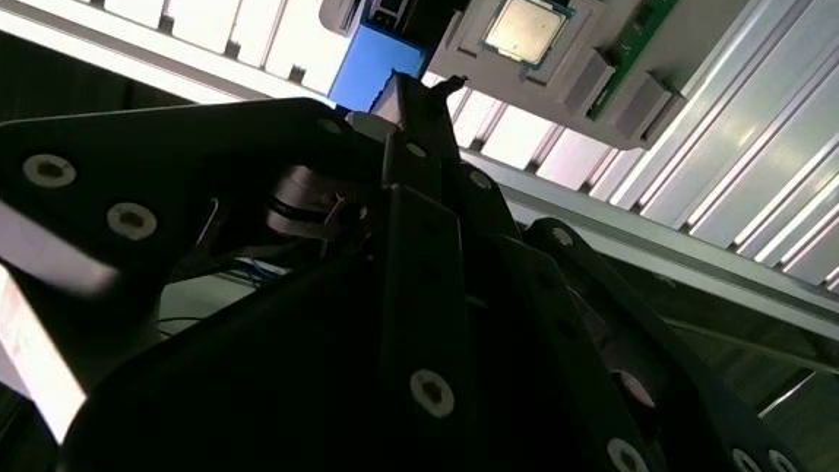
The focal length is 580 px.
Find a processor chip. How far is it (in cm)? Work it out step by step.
Pixel: (528, 24)
Edge pixels: (499, 14), (553, 41)
Apparent size = √((553 - 499)² + (41 - 14)²) = 60 px
Real size ≈ 3.3 cm
Depth = focal length × real size / apparent size = 580 × 3.3 / 60 = 31.9 cm
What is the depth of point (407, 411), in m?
0.061
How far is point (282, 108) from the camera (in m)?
0.113
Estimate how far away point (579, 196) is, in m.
0.377
